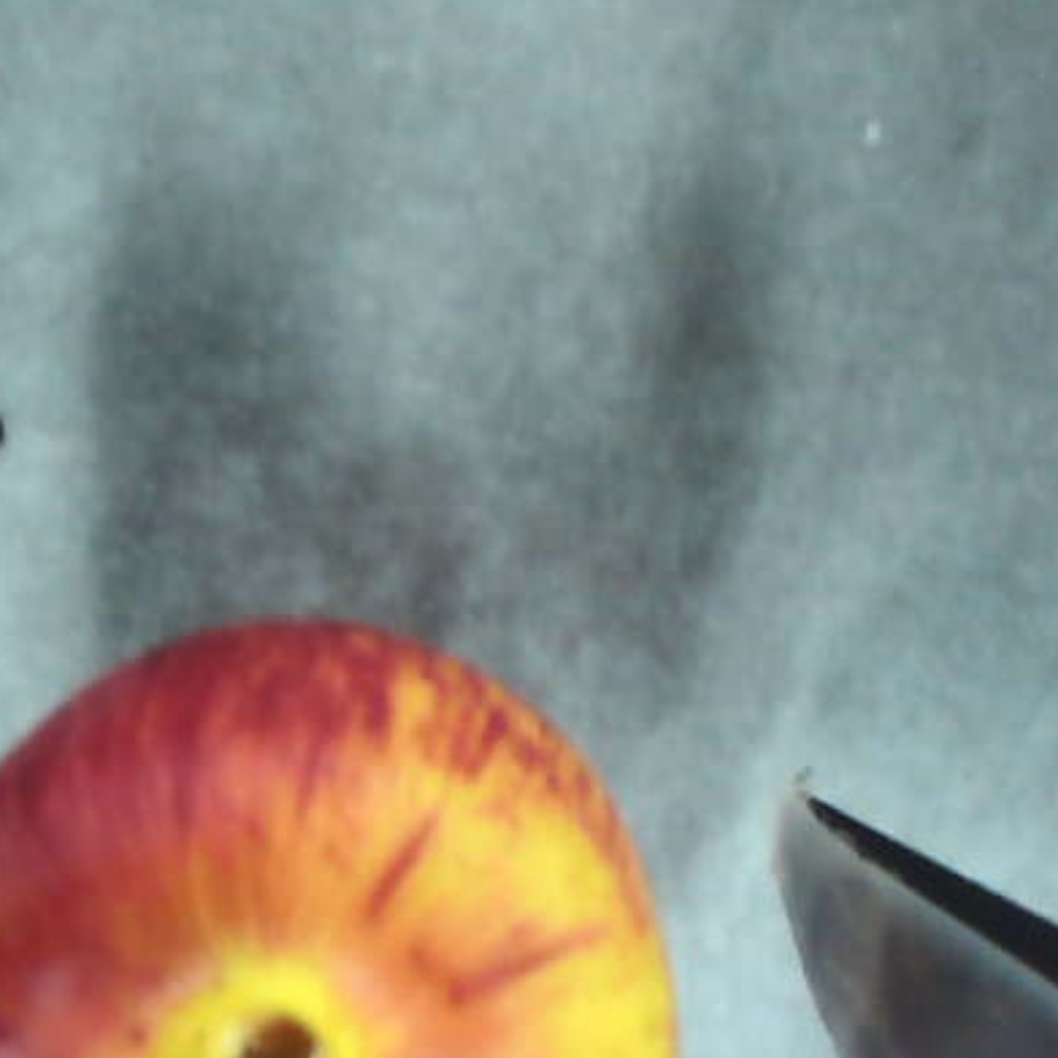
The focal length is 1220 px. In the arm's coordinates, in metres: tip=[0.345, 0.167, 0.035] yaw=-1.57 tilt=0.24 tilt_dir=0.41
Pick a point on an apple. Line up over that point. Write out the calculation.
Apple: pixel (293, 897)
Where the gripper would land: (372, 824)
Gap right in the picture ≈ -0.003 m
Gap up in the picture ≈ 0.008 m (measured in the arm's xy plane; from this camera angle, the point appears below the landing spot)
Picture right, in the arm's axes = (cos(yaw), sin(yaw)) = (cos(-1.57), sin(-1.57)) = (0.001, -1.000)
Picture up, in the arm's axes = (-sin(yaw), cos(yaw)) = (1.000, 0.001)
Move = gap right · picture right + gap up · picture up = -0.003 · (0.001, -1.000) + 0.008 · (1.000, 0.001) = (0.008, 0.003) m
Target = tip + move = (0.345, 0.167) + (0.008, 0.003) = (0.353, 0.170) m
Length of the move = √(0.008² + 0.003²) = 0.009 m
Lined up before moving (within 0.02 m)? 0.009 < 0.02, so yes
